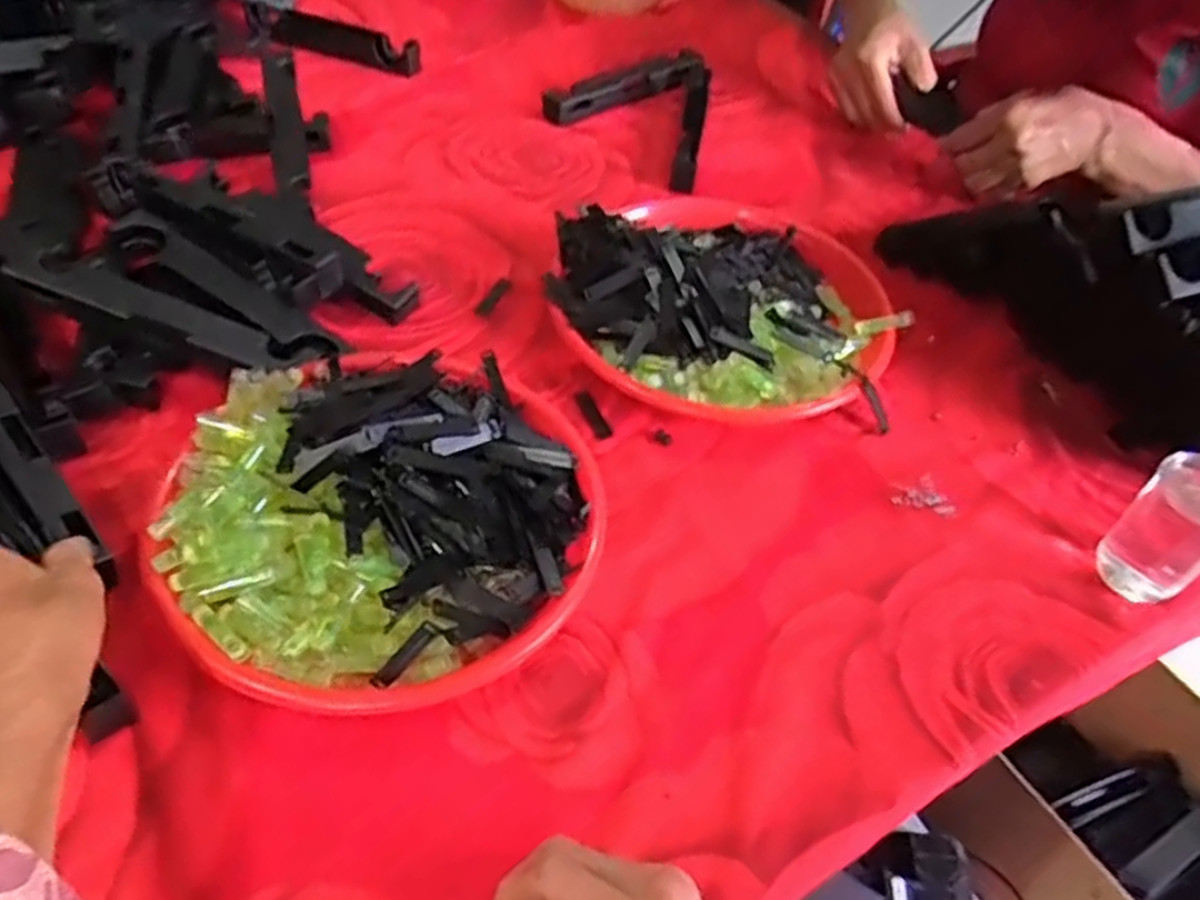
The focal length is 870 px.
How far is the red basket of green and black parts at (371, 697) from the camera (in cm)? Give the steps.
Edge pixels: (139, 535), (606, 535)
True span ≈ 26.7 cm
Span in pixels = 606 − 139 = 467 px
Depth = focal length × true span ÷ span in pixels = 870 × 26.7 ÷ 467 = 49.7 cm
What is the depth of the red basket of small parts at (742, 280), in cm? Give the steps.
Edge pixels: (544, 277), (895, 348)
True span ≈ 26.6 cm
Span in pixels = √((895 − 544)² + (348 − 277)²) = 358 px
Depth = focal length × true span ÷ span in pixels = 870 × 26.6 ÷ 358 = 64.6 cm
